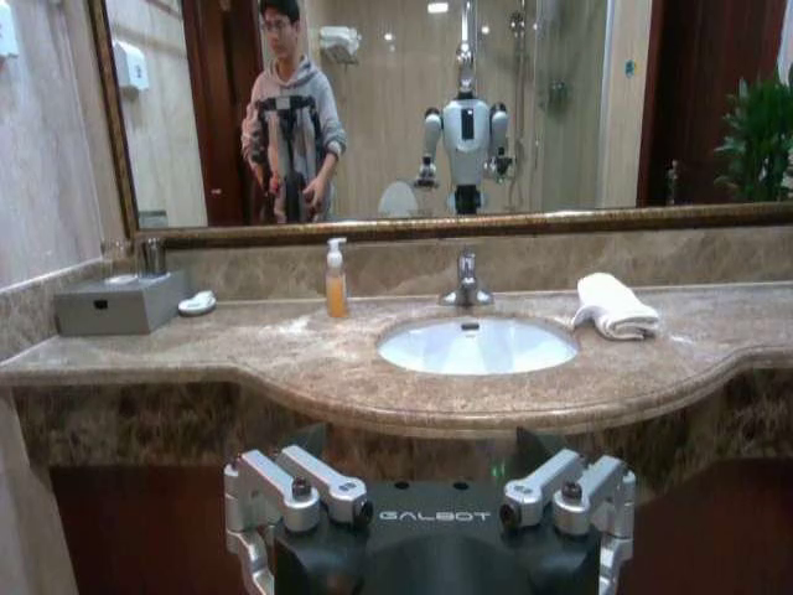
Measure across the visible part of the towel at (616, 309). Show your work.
Real size ≈ 10.8 cm
Edge pixels: (611, 339), (621, 283)
Size in pixels = √((621 - 611)² + (339 - 283)²) = 57 px
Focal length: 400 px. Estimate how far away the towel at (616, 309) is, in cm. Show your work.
Distance = focal length × real size / size in pixels = 400 × 10.8 / 57 = 75.8 cm
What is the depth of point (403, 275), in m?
1.035
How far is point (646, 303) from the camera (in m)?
0.913
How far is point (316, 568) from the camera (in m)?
0.105
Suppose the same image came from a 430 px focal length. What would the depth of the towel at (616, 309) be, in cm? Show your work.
Distance = focal length × real size / size in pixels = 430 × 10.8 / 57 = 81.5 cm
